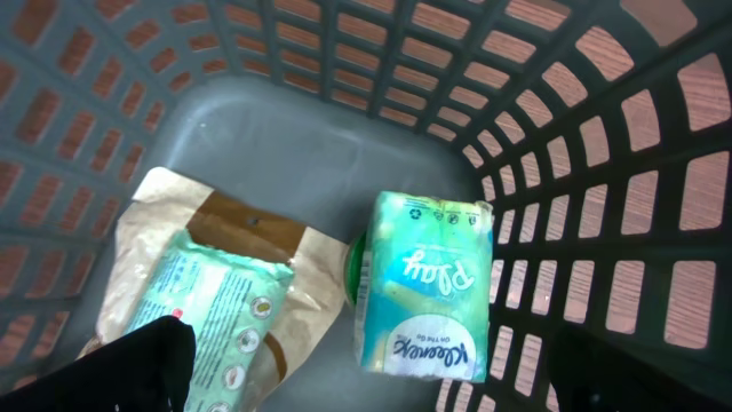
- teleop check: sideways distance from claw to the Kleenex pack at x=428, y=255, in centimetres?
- right: 2.6 cm
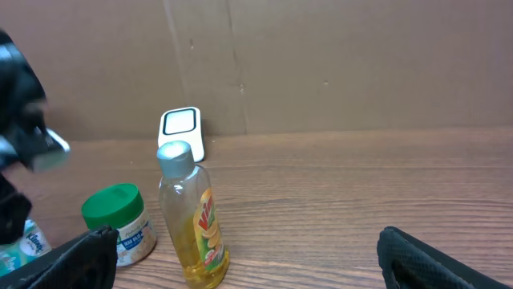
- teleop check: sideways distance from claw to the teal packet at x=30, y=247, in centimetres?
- left: 26.7 cm
